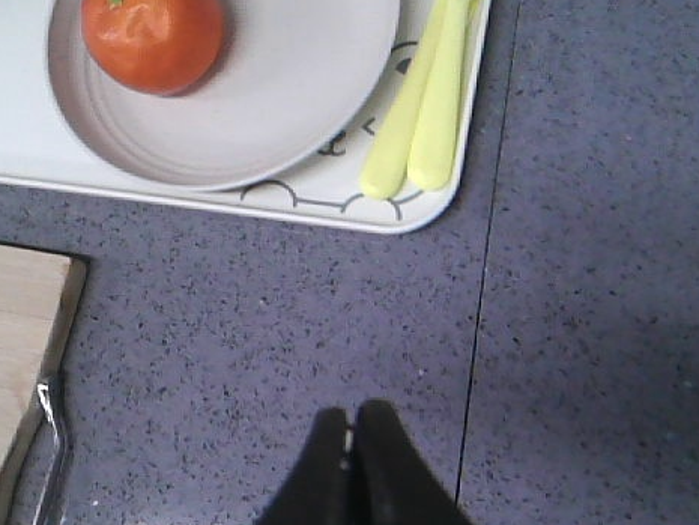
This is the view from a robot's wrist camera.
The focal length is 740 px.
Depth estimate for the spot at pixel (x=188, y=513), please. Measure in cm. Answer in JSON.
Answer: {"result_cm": 36.0}
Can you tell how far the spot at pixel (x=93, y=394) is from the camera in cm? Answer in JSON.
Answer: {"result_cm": 38.4}
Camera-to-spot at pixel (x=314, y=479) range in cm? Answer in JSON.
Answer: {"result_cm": 9.0}
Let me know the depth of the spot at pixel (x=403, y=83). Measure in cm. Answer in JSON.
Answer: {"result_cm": 38.6}
